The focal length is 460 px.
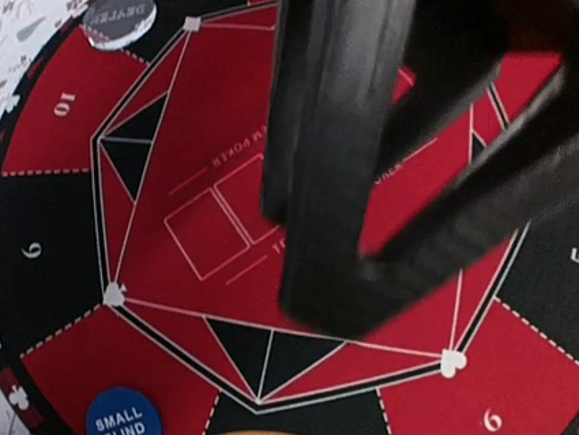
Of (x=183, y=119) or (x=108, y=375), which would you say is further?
(x=183, y=119)

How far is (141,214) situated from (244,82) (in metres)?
0.111

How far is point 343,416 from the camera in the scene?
0.238 m

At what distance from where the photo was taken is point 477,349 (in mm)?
244

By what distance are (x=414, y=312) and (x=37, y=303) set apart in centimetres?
23.3

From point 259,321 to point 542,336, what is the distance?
169 millimetres

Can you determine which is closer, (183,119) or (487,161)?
(487,161)

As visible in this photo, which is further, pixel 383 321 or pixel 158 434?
pixel 158 434

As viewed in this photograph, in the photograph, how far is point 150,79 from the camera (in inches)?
12.22

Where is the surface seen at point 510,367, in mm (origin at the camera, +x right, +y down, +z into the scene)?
(129, 84, 239)

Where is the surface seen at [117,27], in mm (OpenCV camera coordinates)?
(-129, -147, 321)

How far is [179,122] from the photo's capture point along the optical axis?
0.978 feet

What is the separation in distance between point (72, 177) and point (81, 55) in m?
0.107

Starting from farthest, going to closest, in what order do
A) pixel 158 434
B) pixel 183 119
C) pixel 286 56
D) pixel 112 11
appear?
pixel 112 11
pixel 183 119
pixel 158 434
pixel 286 56

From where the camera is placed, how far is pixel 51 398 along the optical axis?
0.245 metres

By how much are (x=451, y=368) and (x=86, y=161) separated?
266 mm

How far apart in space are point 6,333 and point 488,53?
300 millimetres

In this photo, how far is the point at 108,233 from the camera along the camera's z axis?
0.914 feet

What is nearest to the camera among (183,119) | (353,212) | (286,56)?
(353,212)

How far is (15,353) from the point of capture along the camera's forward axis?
25.1 cm

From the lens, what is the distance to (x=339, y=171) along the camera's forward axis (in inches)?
2.42

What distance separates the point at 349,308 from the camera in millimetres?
70

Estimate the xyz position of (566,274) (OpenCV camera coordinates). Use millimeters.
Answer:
(171, 33, 252)
